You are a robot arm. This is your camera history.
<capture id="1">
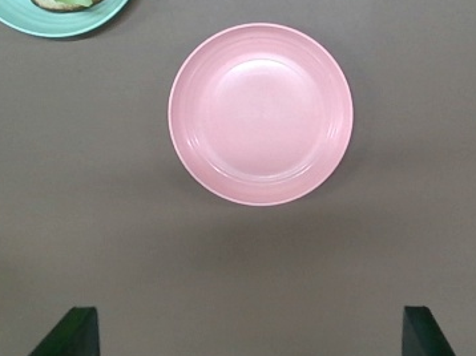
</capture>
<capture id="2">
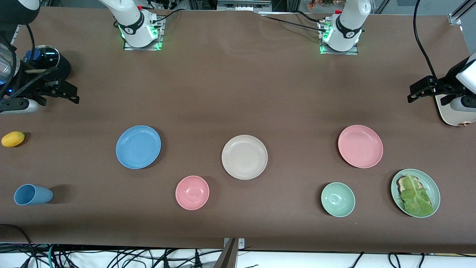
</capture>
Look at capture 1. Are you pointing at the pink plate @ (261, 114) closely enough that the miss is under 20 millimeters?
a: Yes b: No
b: No
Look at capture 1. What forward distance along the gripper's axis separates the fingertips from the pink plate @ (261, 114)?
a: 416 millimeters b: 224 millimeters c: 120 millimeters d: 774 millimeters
a: 416 millimeters
